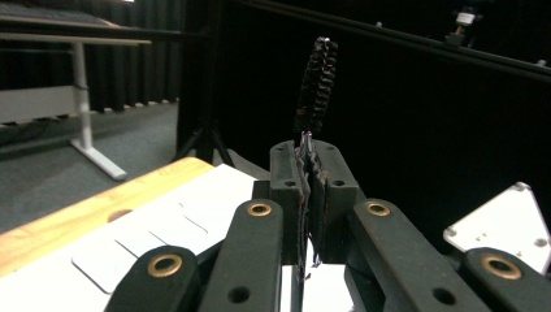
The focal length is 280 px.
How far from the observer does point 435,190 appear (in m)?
1.073

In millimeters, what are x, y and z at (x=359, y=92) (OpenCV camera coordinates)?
(341, -251, 1126)

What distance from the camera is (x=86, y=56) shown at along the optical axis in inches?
74.37

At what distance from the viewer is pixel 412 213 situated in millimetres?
1140

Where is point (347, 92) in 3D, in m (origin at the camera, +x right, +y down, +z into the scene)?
(0.300, -0.256, 1.150)

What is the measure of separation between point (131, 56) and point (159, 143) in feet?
2.519

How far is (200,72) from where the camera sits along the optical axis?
144.3 cm

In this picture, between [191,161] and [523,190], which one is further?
[191,161]

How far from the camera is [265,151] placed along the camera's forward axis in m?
1.459

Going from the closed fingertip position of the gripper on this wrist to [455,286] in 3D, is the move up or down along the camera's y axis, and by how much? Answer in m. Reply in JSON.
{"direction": "down", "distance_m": 0.016}

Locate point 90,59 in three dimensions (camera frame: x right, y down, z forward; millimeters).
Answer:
(-1261, -662, 1913)

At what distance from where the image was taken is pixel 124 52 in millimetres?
2073

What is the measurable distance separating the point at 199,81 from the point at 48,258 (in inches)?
48.06

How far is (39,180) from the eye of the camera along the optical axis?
1372 millimetres

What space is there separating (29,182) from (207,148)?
858 millimetres

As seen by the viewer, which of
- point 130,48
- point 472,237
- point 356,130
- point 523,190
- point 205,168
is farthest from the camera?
point 130,48

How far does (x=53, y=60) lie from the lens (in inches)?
64.35

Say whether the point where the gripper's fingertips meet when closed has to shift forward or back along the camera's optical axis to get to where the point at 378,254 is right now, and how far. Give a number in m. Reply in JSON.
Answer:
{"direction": "back", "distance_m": 0.054}

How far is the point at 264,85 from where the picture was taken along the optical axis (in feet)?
4.420

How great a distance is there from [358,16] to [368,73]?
226mm

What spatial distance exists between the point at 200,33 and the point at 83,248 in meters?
1.170

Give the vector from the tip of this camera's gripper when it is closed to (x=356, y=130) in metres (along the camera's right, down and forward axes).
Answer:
(0.332, -0.110, 1.057)

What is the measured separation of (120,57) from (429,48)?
6.594 feet

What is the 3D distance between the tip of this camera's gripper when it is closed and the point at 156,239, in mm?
274

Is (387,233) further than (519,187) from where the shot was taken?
No

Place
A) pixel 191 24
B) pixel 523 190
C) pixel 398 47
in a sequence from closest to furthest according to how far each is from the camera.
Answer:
pixel 523 190, pixel 398 47, pixel 191 24

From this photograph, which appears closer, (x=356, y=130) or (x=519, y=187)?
(x=519, y=187)
